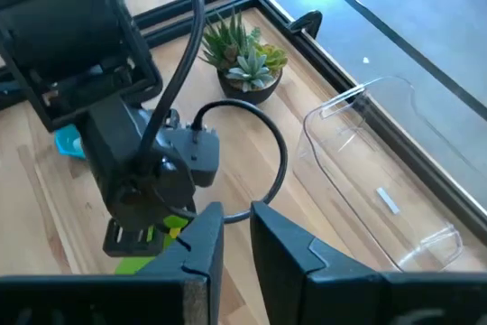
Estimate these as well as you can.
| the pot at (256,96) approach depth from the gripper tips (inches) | 14 |
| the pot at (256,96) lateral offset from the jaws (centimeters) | 6 right |
